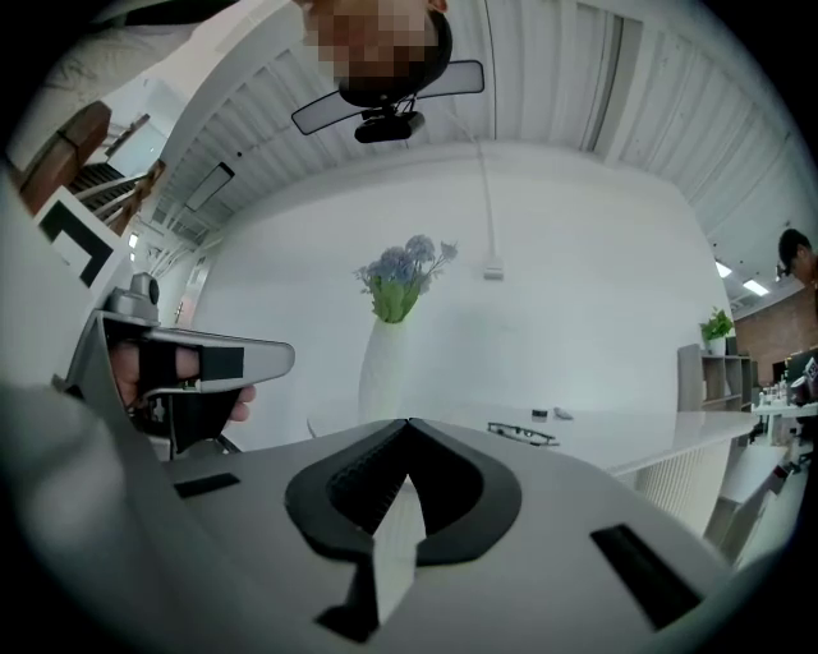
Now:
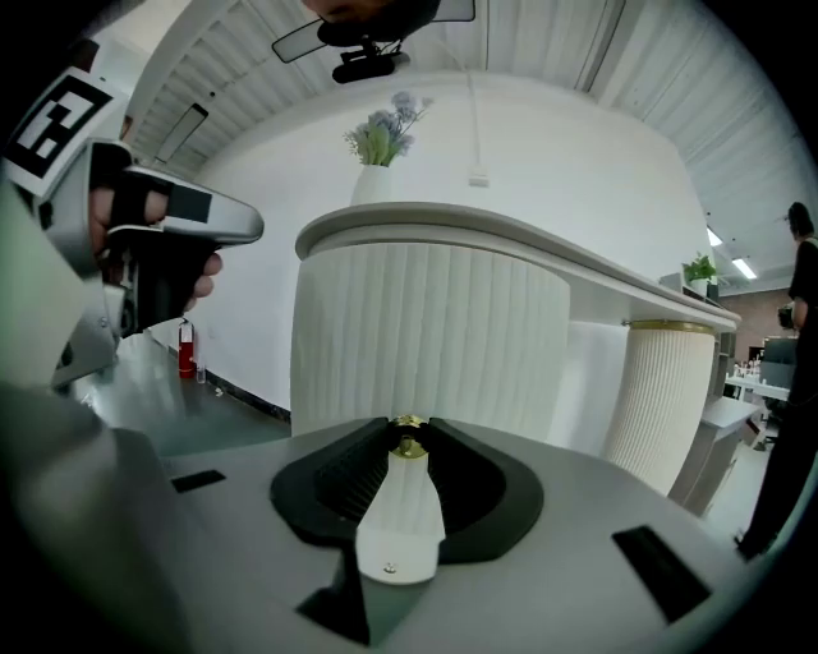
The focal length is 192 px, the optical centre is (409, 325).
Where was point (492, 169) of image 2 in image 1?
[507, 257]
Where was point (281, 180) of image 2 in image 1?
[300, 255]
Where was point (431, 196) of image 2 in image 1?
[445, 289]
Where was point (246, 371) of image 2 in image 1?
[254, 441]
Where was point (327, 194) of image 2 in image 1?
[343, 279]
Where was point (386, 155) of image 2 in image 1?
[400, 313]
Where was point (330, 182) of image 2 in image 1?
[346, 265]
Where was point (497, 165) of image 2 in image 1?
[512, 252]
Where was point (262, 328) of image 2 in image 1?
[274, 405]
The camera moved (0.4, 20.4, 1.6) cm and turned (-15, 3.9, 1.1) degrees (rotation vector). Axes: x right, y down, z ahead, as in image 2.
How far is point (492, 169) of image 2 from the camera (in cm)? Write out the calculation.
In image 1: (507, 257)
Lens distortion: too large to triangulate
Estimated depth ≈ 72.1 cm
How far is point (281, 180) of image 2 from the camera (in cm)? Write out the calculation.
In image 1: (300, 255)
Lens distortion: too large to triangulate
Estimated depth ≈ 95.6 cm
